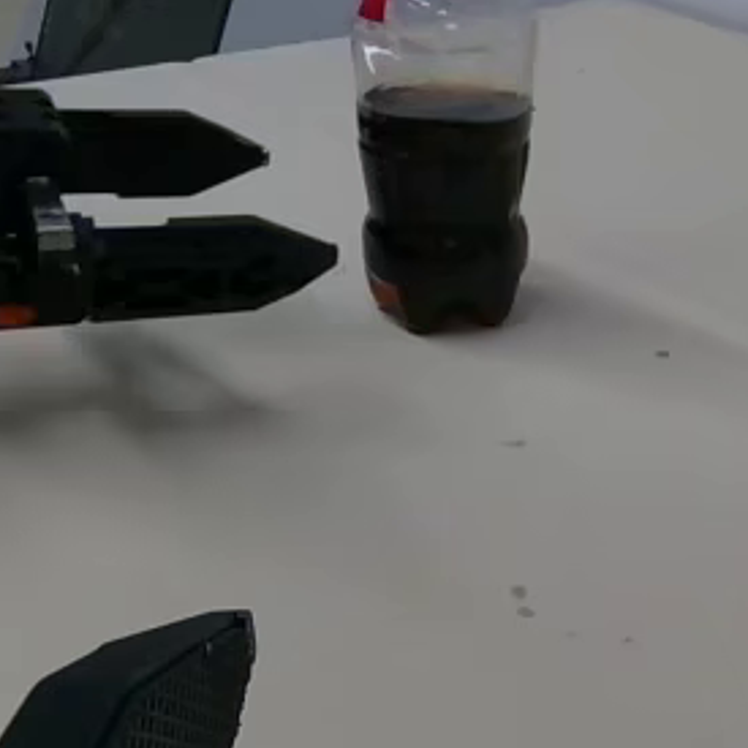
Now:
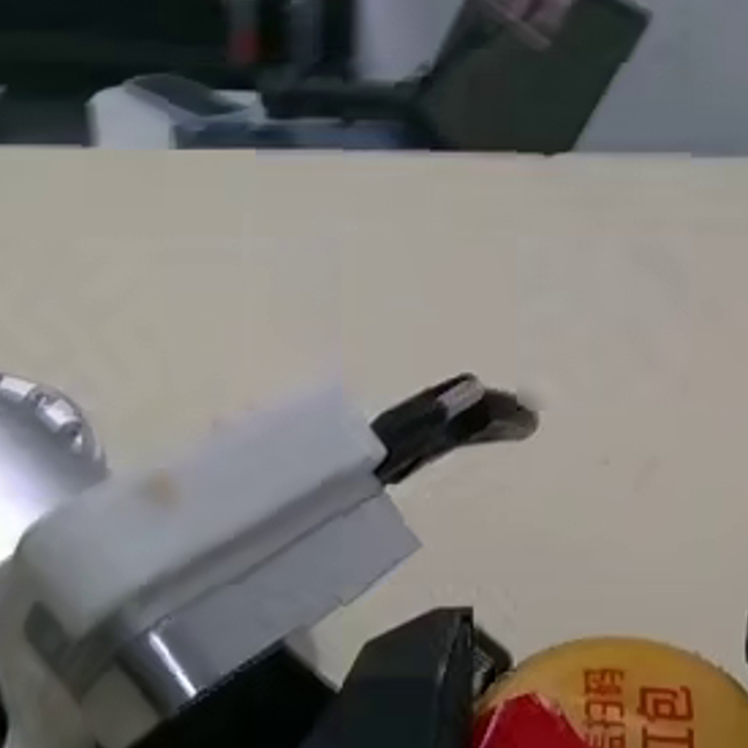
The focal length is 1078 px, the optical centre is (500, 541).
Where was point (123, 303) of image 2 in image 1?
out of view
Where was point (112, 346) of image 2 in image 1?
out of view
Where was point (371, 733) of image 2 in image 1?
on the gripper
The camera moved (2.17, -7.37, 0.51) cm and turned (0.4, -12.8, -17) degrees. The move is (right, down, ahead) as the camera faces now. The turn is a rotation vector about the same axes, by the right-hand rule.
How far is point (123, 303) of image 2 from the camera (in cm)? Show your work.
In image 1: out of view, so can't triangulate
Depth by eye ≈ 46.4 cm
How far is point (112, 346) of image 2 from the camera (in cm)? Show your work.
In image 1: out of view, so can't triangulate
Depth by eye ≈ 43.8 cm
